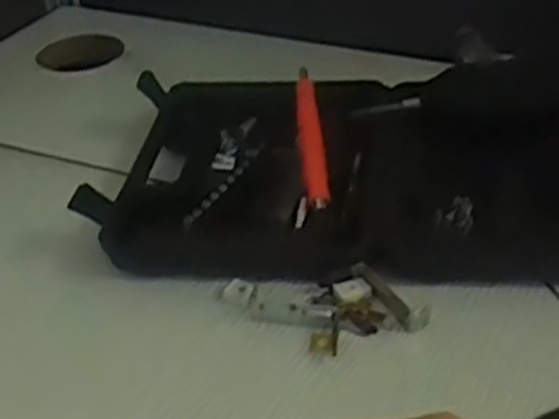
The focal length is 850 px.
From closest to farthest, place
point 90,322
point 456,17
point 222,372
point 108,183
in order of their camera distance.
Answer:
1. point 222,372
2. point 90,322
3. point 108,183
4. point 456,17

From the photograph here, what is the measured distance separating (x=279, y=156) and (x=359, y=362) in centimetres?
16.9

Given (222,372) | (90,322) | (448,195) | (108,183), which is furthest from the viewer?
(108,183)

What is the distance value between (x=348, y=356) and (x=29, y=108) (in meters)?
0.40

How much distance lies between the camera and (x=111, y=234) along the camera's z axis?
1.748 feet

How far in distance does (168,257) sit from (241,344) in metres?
0.09

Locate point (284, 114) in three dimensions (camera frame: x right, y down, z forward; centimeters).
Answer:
(0.4, -7.0, 63.6)

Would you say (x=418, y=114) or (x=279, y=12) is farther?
(x=279, y=12)

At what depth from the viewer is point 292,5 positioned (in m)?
0.83

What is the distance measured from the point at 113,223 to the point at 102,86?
0.797 ft

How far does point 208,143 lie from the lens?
2.048 feet

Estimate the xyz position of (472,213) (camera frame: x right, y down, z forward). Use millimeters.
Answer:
(124, 3, 540)

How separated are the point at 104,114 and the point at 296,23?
231 millimetres

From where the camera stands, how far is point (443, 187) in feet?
1.85

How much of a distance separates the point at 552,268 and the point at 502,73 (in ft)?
0.53

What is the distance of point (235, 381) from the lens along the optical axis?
43.9 centimetres

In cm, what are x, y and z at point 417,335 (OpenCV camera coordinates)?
(7.6, 7.0, 46.1)

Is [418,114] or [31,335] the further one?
[418,114]

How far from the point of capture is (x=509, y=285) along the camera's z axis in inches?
19.48

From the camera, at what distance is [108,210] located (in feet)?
1.77

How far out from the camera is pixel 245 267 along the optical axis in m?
0.52

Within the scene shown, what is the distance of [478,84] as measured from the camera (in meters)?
0.59

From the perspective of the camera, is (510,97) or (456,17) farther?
(456,17)
